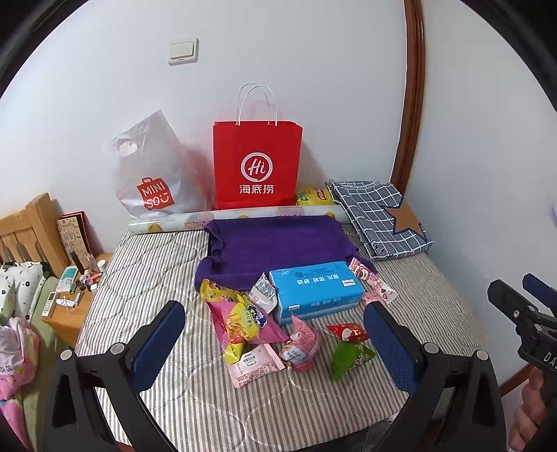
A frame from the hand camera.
Now determine: the purple cloth @ (279, 243) or the striped table @ (146, 278), which is farther from the camera? the purple cloth
What's the length of the vector from the red packet @ (348, 332) to the green packet @ (348, 356)? 3.9 centimetres
How far would I have to move to get from the striped table @ (146, 278) to the pink cup @ (303, 344) in a straight line? 35.4 centimetres
